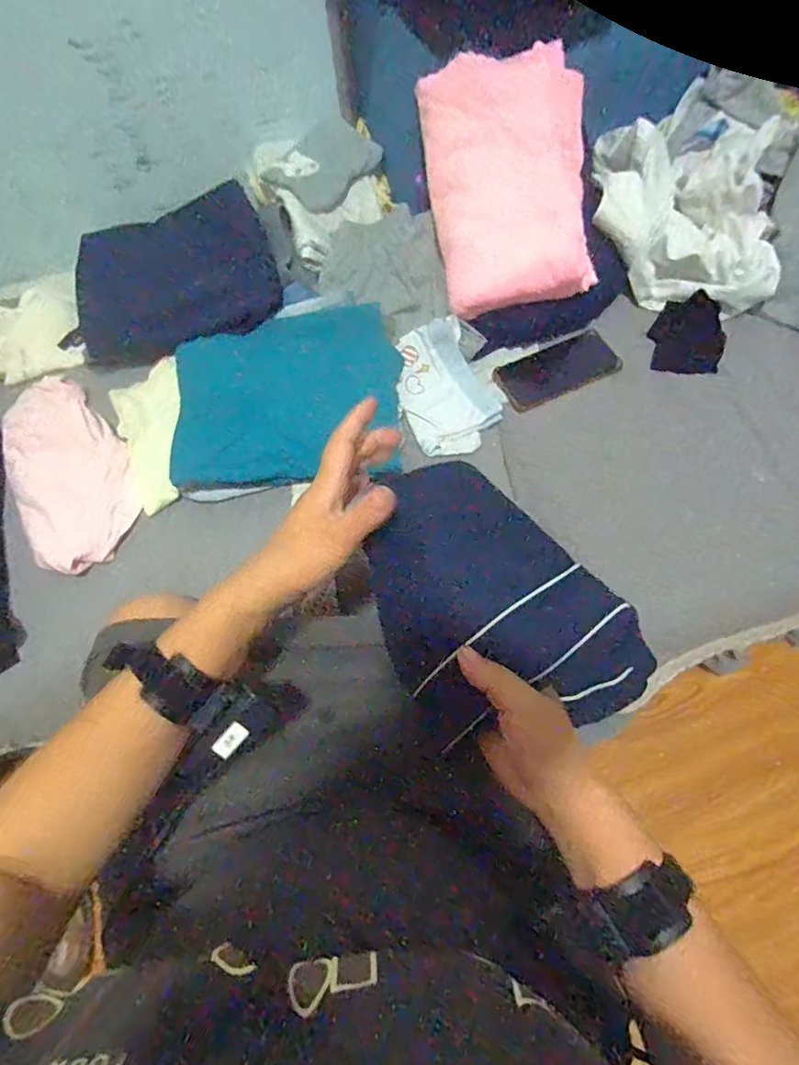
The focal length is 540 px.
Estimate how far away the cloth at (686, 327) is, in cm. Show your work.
Edges: (700, 290), (700, 375)
Actual span ≈ 11.0 cm
Span in pixels = 375 - 290 = 85 px
Depth = focal length · actual span / span in pixels = 540 · 11.0 / 85 = 69.9 cm
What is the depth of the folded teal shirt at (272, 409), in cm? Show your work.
Edges: (179, 398), (398, 398)
Actual span ≈ 26.3 cm
Span in pixels = 398 - 179 = 219 px
Depth = focal length · actual span / span in pixels = 540 · 26.3 / 219 = 64.8 cm
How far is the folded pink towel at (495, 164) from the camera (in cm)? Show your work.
Edges: (479, 53), (510, 307)
Actual span ≈ 31.7 cm
Span in pixels = √((510 - 479)² + (307 - 53)²) = 256 px
Depth = focal length · actual span / span in pixels = 540 · 31.7 / 256 = 66.9 cm
